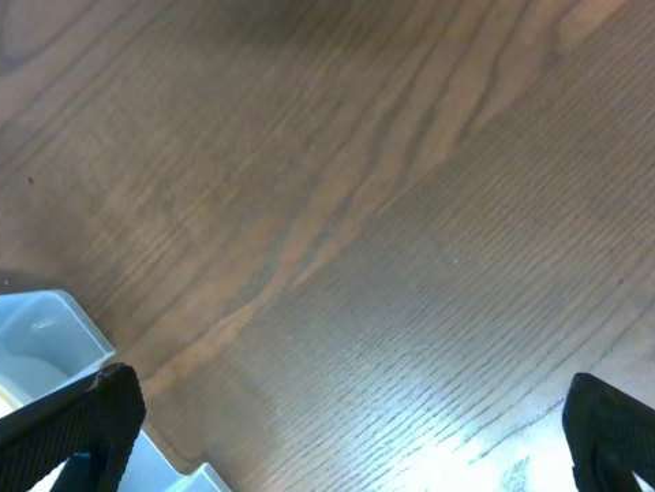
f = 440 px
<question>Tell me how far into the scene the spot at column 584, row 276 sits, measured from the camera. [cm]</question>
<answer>26.3 cm</answer>
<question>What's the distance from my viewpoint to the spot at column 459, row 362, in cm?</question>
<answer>28.2 cm</answer>
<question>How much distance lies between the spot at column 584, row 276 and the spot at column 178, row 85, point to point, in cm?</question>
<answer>28.8 cm</answer>
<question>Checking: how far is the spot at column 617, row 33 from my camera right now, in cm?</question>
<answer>24.7 cm</answer>
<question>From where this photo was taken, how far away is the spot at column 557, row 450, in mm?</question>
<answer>276 mm</answer>
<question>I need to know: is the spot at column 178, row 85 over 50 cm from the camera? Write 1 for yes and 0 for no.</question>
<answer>0</answer>
